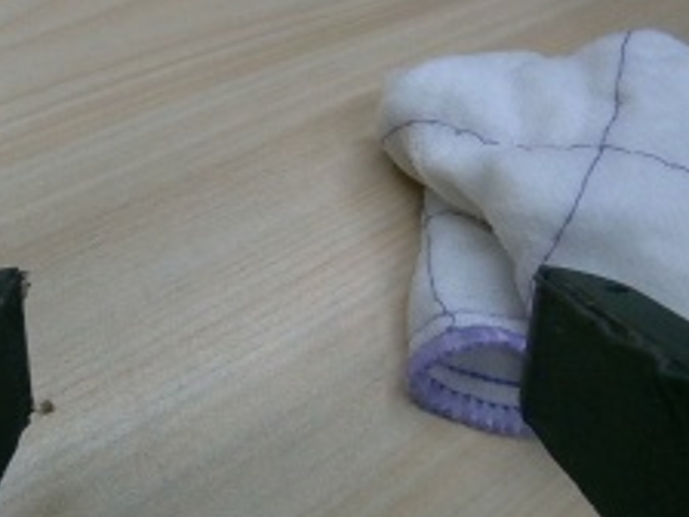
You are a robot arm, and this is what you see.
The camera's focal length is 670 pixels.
> How far is the spot at column 93, row 226 from the spot at column 352, row 275?
(a) 0.037 m
(b) 0.016 m
(c) 0.057 m
(d) 0.024 m
(c)
> Please verify whether the lens is less than 0.3 m from the spot at column 413, row 96.
(a) No
(b) Yes
(b)
> How far off is the spot at column 352, row 275 from whoever took this picture?
(a) 0.090 m
(b) 0.054 m
(c) 0.149 m
(c)
> Taking depth into account, what's the distance between the spot at column 50, row 118 and the spot at column 312, row 81?
(a) 0.241 m
(b) 0.072 m
(c) 0.132 m
(b)
> Let me know the depth of the spot at column 312, row 81.
(a) 0.894 m
(b) 0.186 m
(c) 0.407 m
(b)
